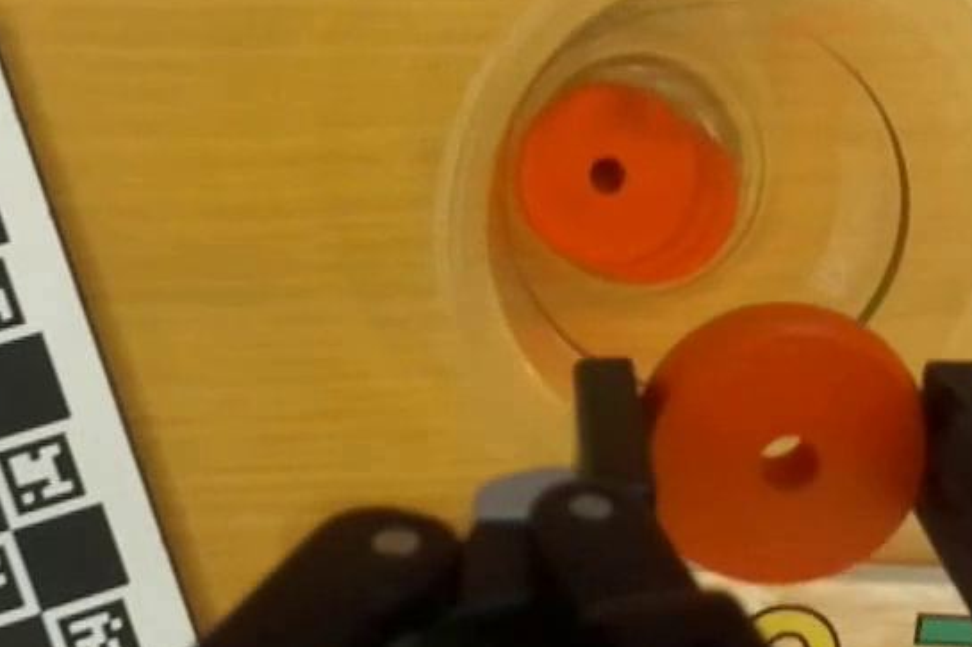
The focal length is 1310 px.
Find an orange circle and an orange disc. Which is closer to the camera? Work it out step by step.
Orange circle: pixel (625, 171), depth ≈ 28.5 cm
Orange disc: pixel (783, 403), depth ≈ 15.5 cm
Depths: 15.5 < 28.5
Answer: orange disc
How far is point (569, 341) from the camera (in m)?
0.301
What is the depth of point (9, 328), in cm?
28.1
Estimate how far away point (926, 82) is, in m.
0.301
